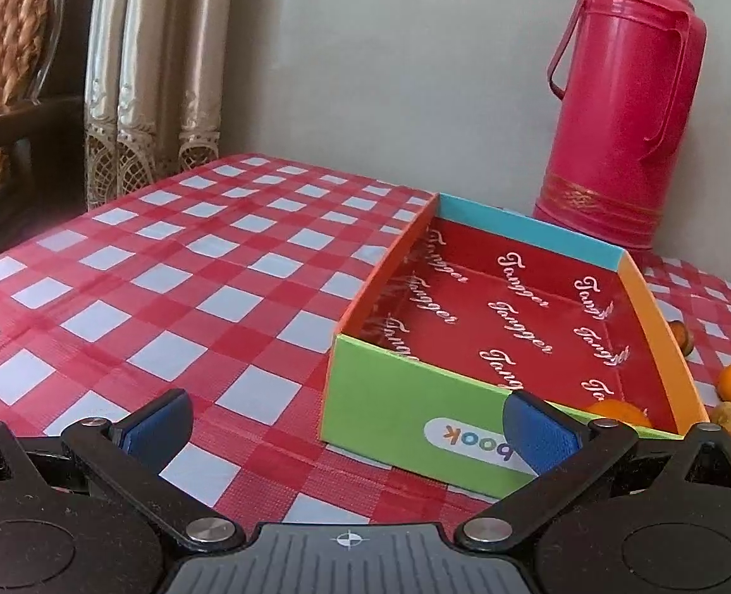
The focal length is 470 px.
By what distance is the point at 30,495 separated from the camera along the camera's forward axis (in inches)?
2.27

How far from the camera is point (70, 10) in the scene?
519mm

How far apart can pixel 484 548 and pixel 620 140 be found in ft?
1.453

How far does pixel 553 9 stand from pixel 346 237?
0.401 metres

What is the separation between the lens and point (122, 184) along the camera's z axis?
0.566m

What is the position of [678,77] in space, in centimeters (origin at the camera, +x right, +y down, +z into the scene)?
(28.0, -19.1, 31.8)

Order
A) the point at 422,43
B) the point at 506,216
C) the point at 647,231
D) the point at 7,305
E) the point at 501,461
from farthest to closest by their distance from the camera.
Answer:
the point at 422,43 → the point at 647,231 → the point at 506,216 → the point at 7,305 → the point at 501,461

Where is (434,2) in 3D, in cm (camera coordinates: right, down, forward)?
(9.2, -37.4, 51.3)

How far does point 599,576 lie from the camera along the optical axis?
4.8 cm

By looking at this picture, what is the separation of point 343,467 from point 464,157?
1.615ft

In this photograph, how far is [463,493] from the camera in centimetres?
18.3

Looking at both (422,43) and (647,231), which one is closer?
(647,231)

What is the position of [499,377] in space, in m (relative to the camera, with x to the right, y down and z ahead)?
(0.076, 0.046, 0.259)

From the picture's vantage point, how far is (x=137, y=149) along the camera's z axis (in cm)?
54.8

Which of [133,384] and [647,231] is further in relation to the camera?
[647,231]

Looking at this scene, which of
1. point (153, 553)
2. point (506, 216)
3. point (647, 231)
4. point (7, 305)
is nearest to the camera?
point (153, 553)

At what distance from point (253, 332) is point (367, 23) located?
482 millimetres

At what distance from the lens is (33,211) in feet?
1.938

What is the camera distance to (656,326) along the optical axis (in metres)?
0.242

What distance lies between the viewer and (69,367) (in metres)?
0.202

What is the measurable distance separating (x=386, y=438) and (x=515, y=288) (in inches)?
8.82

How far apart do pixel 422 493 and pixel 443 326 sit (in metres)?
0.136

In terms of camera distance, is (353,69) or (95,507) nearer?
(95,507)
